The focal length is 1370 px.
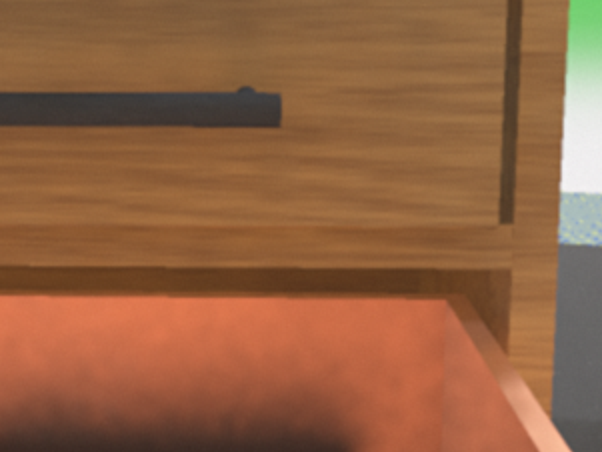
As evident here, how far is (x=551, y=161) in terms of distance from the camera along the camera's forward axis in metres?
0.479

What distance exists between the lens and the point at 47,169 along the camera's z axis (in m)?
0.457

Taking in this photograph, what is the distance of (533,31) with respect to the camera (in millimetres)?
469

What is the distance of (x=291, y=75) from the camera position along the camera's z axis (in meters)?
0.455

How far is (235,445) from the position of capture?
52.2cm
